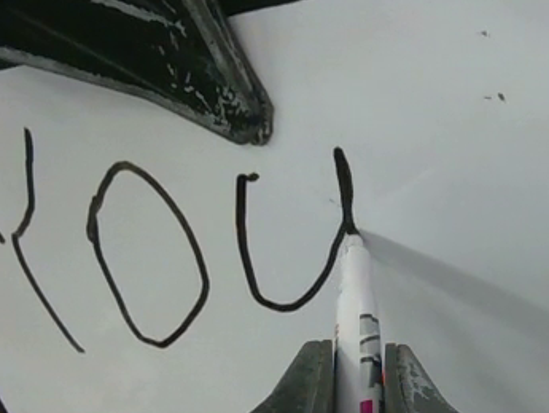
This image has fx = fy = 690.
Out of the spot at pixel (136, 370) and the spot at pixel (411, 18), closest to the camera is the spot at pixel (411, 18).
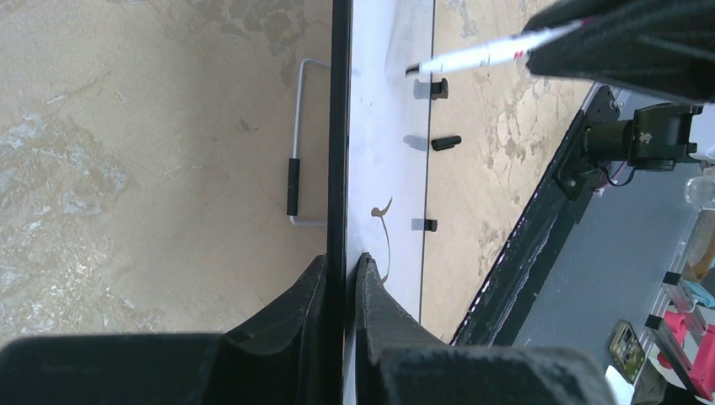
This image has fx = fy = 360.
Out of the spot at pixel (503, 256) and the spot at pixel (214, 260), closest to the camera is the spot at pixel (214, 260).
